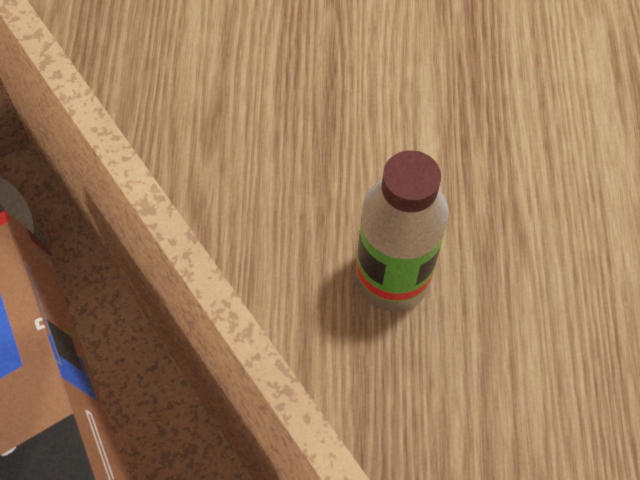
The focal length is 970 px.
The camera is separated from the bottle at (401, 232) by 52cm.
In camera coordinates, point (122, 451) has a depth of 55cm.
Looking at point (307, 44) and point (416, 395), the one further back is point (307, 44).
The estimated depth of point (324, 107) from the camera is 67cm.
The 3D distance between point (66, 267) and the bottle at (401, 232) comes to 22cm.
The depth of point (66, 267) is 61cm.
Seen from the camera, point (207, 405) lies at a depth of 55cm.
